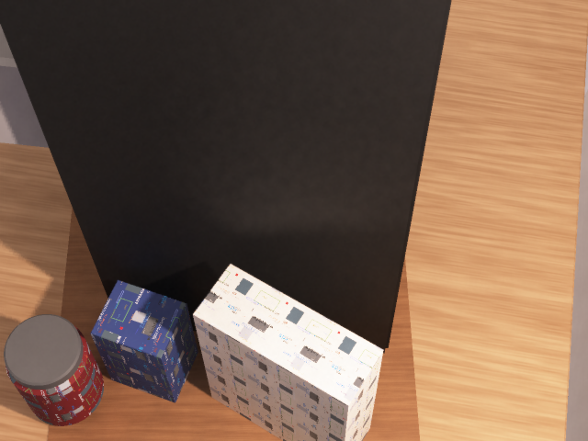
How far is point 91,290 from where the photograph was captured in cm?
113.6

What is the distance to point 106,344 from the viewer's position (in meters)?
0.987

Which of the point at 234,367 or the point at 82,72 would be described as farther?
the point at 234,367

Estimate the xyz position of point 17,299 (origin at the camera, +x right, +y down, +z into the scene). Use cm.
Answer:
(-30.8, 8.9, 113.3)

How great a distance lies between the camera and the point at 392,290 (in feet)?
3.155

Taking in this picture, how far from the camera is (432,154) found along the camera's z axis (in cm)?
122.4

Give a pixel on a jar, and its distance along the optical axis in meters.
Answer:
(53,369), 0.965 meters

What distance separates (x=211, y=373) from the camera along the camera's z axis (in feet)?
3.285

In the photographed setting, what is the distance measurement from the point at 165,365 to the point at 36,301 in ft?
0.735

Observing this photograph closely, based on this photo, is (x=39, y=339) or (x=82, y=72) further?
(x=39, y=339)

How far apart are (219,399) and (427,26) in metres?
0.551

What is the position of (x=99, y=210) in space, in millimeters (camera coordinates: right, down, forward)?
(-172, -9, 901)

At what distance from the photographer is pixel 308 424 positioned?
3.123 ft

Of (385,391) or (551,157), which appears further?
(551,157)

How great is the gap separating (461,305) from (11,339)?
1.576ft

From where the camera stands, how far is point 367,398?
0.924m

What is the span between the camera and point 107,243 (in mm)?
955

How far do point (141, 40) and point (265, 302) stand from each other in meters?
0.295
